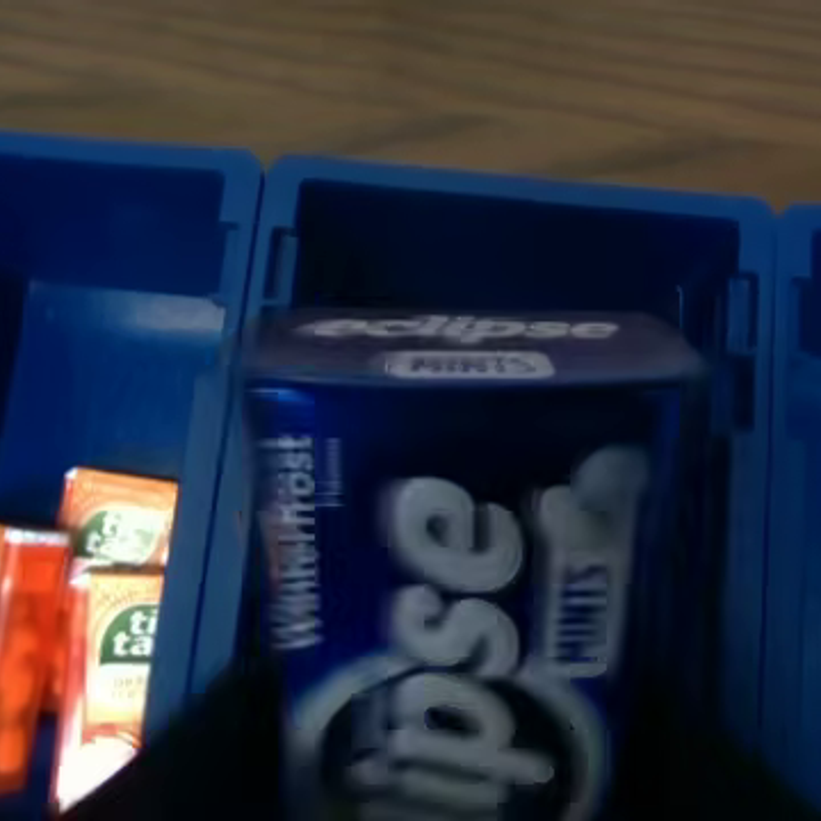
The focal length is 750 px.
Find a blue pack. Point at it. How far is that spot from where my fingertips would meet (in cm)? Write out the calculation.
Where the fingertips would meet: pixel (459, 647), depth ≈ 9.9 cm
Blue pack: pixel (468, 434), depth ≈ 6.8 cm
Forward = object depth − fingertip depth = 6.8 − 9.9 = -3.1 cm
Right of the fingertips ≈ 0.1 cm
Down from the fingertips ≈ -2.9 cm
Straight-line distance = √(forward² + right² + down²) = √((-3.1)² + 0.1² + (-2.9)²) = 4.2 cm
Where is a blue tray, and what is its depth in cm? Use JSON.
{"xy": [1, 288], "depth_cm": 20.0}
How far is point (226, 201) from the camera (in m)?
0.143
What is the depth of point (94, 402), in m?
0.208
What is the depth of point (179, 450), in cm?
20.6
